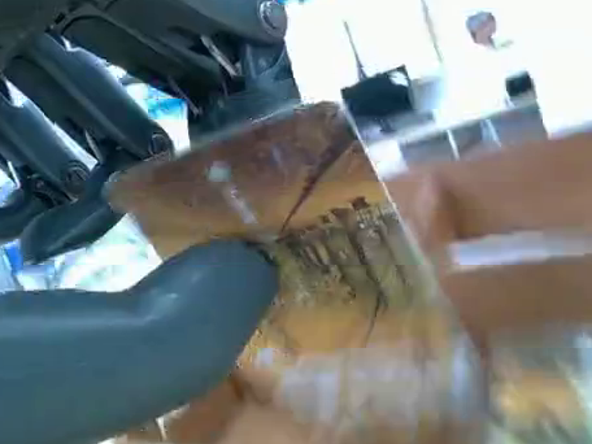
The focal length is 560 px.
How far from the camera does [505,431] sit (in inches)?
6.49

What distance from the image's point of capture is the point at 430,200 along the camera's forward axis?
0.751ft

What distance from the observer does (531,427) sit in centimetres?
16.2

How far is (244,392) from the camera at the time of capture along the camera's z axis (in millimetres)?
270

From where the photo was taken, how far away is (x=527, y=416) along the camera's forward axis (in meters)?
0.165

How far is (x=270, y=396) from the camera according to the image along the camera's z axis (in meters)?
0.261

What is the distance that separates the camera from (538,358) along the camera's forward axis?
0.579ft
